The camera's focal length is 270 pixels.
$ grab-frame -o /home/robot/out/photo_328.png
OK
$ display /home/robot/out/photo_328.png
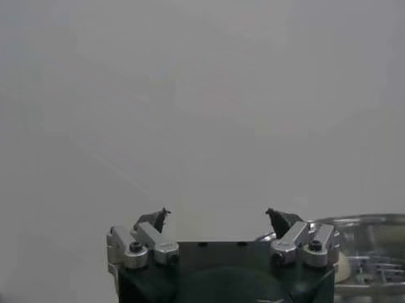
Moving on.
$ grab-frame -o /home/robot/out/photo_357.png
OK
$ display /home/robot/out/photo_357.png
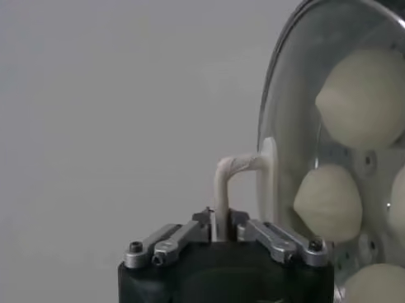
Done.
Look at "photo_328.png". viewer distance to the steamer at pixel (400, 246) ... 424 mm.
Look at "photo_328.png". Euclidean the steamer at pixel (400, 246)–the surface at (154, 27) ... 673 mm.
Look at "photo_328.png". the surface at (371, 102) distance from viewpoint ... 674 mm.
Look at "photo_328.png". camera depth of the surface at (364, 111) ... 673 mm.
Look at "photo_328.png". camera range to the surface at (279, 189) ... 669 mm.
